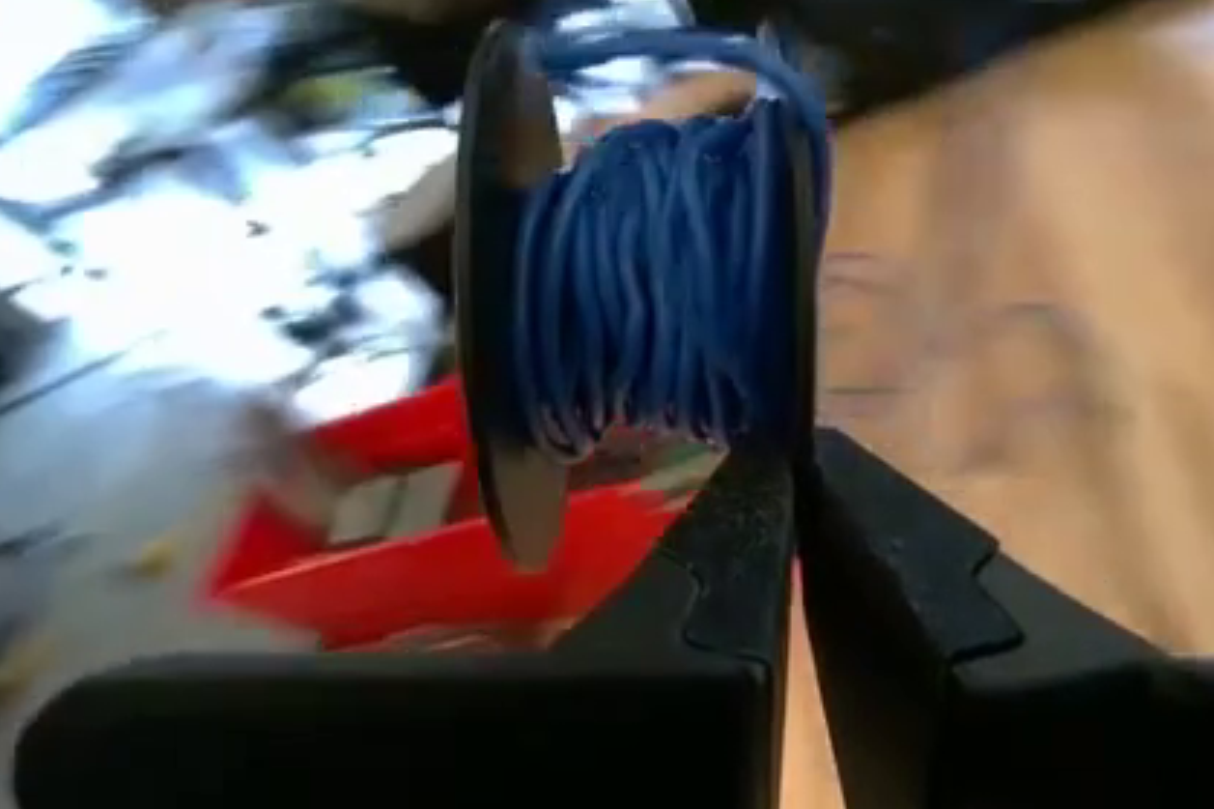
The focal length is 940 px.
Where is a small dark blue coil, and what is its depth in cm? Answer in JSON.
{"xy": [659, 247], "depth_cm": 12.0}
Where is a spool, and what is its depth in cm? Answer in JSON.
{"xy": [508, 152], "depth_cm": 12.2}
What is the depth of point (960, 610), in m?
0.06
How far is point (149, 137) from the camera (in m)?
2.40
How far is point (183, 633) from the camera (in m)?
2.24
